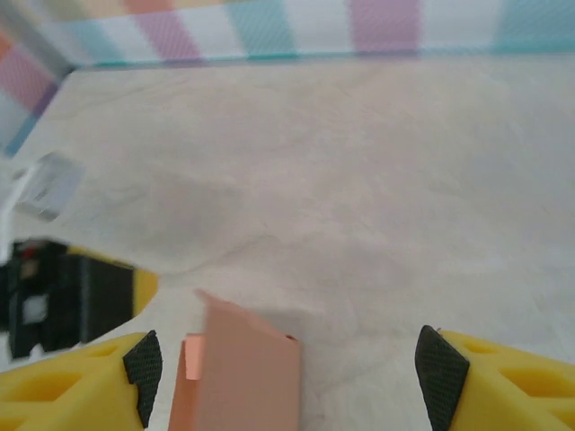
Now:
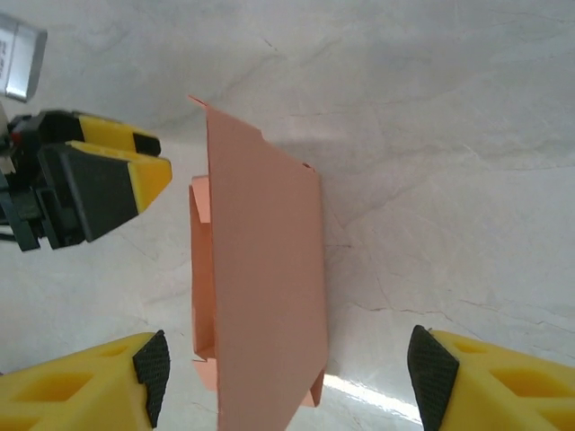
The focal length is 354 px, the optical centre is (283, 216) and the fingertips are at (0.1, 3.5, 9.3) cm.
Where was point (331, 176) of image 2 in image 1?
[311, 346]
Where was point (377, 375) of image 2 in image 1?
out of view
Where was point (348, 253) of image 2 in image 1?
[320, 424]
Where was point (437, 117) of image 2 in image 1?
[399, 306]
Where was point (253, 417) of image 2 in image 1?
out of view
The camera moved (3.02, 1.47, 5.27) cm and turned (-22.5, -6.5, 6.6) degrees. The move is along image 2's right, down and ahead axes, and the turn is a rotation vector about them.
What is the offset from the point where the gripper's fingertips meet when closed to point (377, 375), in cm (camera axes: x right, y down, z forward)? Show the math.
Match in image 1: out of view, so can't triangulate
Depth ≈ 27.5 cm
Right of the camera ≈ 7.4 cm
Down from the camera ≈ 12.5 cm
From the fingertips = (right, down, depth) − fingertips = (7.4, 12.5, 27.5) − (0.1, 3.5, 9.3) = (7.3, 9.0, 18.2) cm
Would closing now pinch that exact spot? no
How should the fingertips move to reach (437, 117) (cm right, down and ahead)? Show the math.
Match in image 1: (399, 306)
Lens distortion: small
With the camera's turn undone = (399, 306) rotated by (22.5, 6.5, -6.6) degrees = (446, 149)
Disparity in y = 149 − 117 = 32 px
Pixels from centre = 149 − 216 = -67 px
Depth = (focal length × move down − pixels from centre × move ahead) / disparity = (354 × 1.47 − (-67) × 5.27) / 32 = (520.38 − (-353.09)) / 32 = 873.47 / 32 = 27.3 cm
Right of the camera = (x − centre x) × depth / focal length = (437 − 283) × 27.3 / 354 = 11.9 cm
Down from the camera = (y − centre y) × depth / focal length = (117 − 216) × 27.3 / 354 = -7.6 cm
From the fingertips = (right, down, depth) − fingertips = (11.9, -7.6, 27.3) − (0.1, 3.5, 9.3) = (11.8, -11.1, 18.0) cm
Would closing now pinch that exact spot? no
